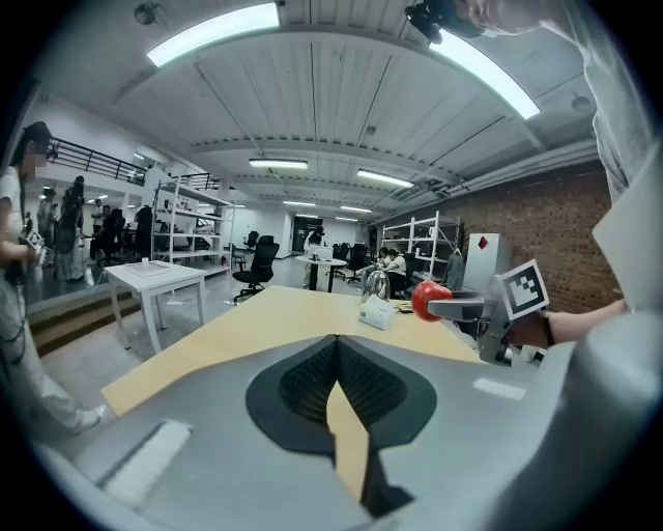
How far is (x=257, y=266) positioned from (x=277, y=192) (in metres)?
3.517

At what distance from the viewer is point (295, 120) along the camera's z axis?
180.8 cm

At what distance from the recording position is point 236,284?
3030 millimetres

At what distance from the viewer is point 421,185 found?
3.174 metres

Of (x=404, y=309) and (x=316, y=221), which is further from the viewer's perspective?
(x=316, y=221)

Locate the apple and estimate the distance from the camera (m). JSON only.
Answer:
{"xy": [421, 298], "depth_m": 0.251}

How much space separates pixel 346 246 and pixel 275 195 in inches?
120.55

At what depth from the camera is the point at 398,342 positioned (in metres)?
0.510

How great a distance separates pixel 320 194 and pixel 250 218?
2.644 meters

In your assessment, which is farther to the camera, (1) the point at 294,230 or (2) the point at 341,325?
(1) the point at 294,230

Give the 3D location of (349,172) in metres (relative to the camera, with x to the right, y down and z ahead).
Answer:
(0.392, -2.157, 3.477)

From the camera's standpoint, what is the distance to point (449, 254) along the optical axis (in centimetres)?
304.9

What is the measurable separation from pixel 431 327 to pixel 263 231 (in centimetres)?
559.3

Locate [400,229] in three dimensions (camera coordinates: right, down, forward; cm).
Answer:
(207.4, -98.9, 457.2)

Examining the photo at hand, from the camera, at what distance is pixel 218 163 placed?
2973mm

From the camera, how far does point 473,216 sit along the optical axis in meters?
2.388

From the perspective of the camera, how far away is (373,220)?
209.59 inches

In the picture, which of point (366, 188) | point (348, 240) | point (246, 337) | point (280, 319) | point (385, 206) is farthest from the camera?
point (348, 240)
